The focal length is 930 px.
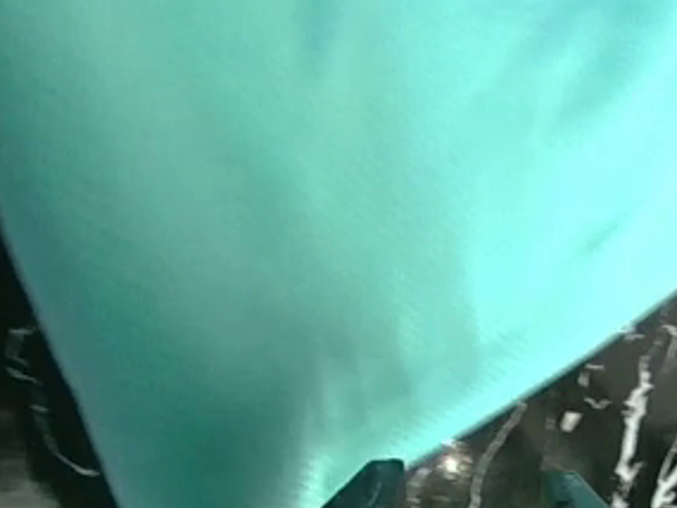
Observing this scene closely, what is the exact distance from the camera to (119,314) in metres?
0.121

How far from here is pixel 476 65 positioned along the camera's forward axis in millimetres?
138

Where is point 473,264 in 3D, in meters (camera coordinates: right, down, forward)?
(0.023, 0.002, 0.156)

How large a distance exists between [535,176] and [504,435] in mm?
83

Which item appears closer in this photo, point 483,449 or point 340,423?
point 340,423

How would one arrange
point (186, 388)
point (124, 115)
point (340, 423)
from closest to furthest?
point (124, 115)
point (186, 388)
point (340, 423)

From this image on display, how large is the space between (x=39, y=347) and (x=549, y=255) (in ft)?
0.289

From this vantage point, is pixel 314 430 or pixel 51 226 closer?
pixel 51 226

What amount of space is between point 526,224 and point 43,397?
0.081 meters

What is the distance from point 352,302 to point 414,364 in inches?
0.85

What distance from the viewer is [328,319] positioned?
142 mm

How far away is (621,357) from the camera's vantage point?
0.243 m

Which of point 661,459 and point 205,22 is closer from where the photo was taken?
point 205,22

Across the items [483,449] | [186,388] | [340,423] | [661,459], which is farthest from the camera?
[661,459]

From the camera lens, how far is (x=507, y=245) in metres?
0.159

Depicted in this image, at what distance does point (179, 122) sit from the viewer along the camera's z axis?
113 millimetres

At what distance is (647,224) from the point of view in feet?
0.606

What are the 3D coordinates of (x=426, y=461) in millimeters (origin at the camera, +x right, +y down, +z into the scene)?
(19, 45, 198)

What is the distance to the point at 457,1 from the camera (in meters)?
0.132

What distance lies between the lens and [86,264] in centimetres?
11.6

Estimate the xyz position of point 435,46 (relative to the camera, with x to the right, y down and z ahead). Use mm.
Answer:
(14, -29, 132)

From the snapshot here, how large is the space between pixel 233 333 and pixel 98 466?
3.0 cm
